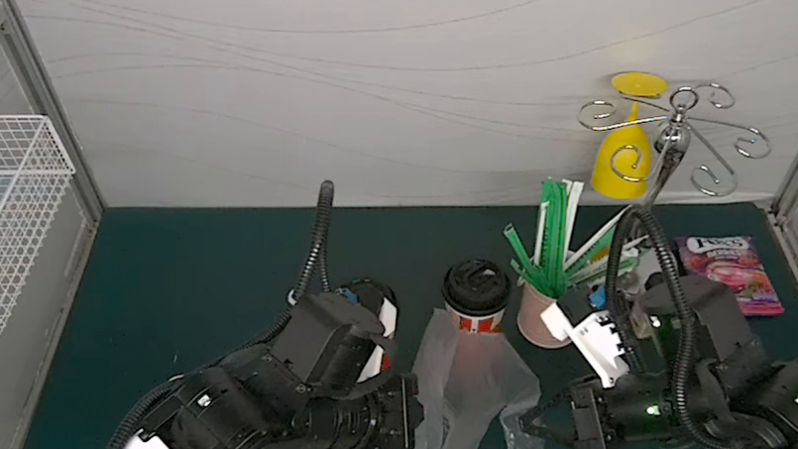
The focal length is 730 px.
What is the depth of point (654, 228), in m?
0.533
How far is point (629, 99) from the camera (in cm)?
99.7
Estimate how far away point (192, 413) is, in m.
0.476
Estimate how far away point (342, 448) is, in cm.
56.9
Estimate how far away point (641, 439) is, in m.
0.605
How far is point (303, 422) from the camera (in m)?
0.537
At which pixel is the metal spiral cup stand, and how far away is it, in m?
(679, 129), 0.925 m
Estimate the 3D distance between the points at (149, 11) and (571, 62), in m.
0.600
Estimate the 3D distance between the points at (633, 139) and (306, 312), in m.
0.706
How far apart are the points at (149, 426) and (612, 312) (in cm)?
38.9
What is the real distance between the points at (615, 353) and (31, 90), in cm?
90.3
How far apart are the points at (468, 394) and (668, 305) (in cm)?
35.8
